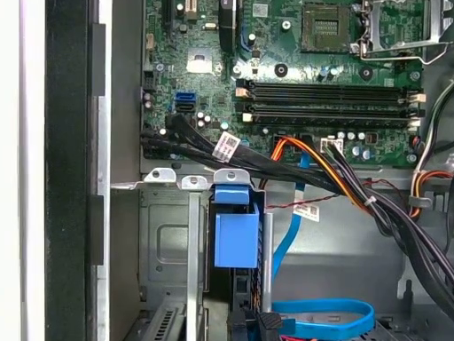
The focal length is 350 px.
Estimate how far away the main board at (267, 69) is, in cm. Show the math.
Actual size ≈ 24.4 cm
Edge pixels: (145, 69), (421, 71)
Size in pixels = sqrt((421 - 145)^2 + (71 - 69)^2) = 276 px
Distance = focal length * actual size / size in pixels = 350 * 24.4 / 276 = 30.9 cm
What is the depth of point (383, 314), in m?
0.336
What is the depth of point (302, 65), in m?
0.308
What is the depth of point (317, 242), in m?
0.333
